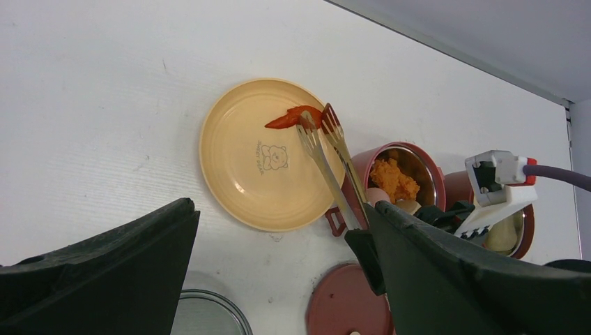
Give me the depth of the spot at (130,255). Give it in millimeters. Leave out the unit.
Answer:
90
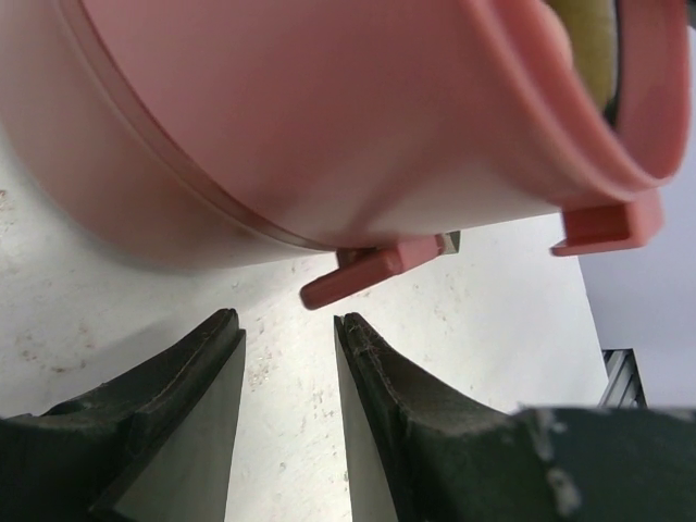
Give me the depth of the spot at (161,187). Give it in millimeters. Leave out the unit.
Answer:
111
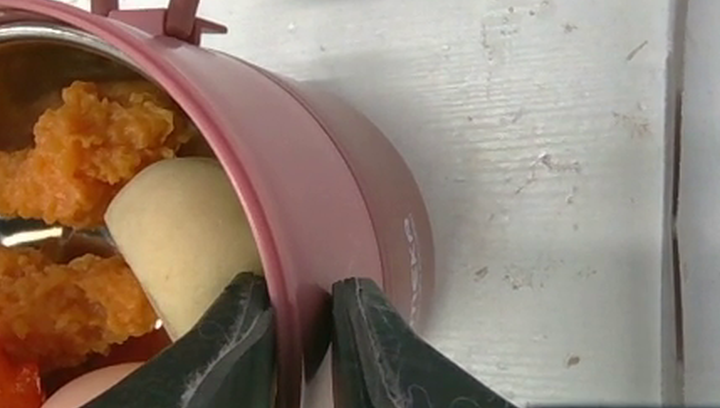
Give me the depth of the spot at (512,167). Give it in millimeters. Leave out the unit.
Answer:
276
